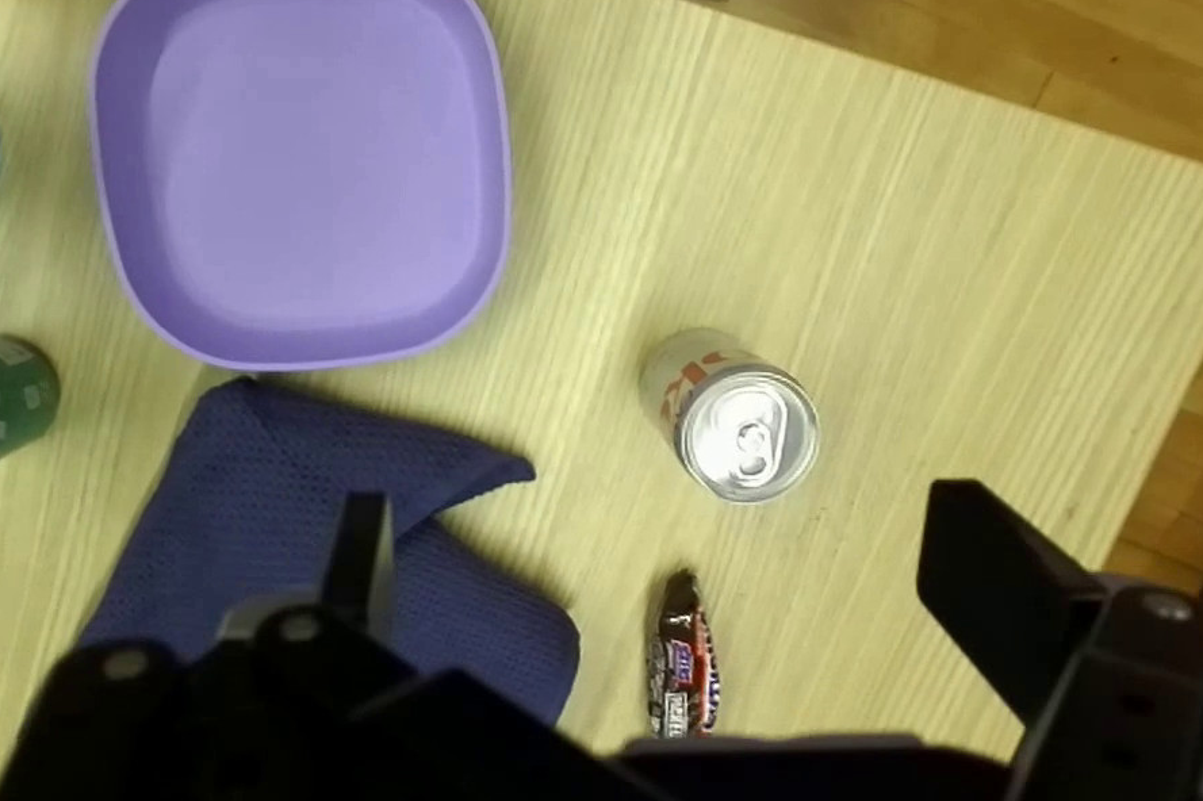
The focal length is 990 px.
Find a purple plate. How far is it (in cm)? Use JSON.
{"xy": [303, 142], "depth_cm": 46.4}
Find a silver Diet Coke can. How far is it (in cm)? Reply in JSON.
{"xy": [736, 416], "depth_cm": 38.7}
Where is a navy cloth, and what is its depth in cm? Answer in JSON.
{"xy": [279, 449], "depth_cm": 46.5}
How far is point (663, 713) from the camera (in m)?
0.498
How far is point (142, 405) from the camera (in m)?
0.498
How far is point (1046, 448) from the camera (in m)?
0.489
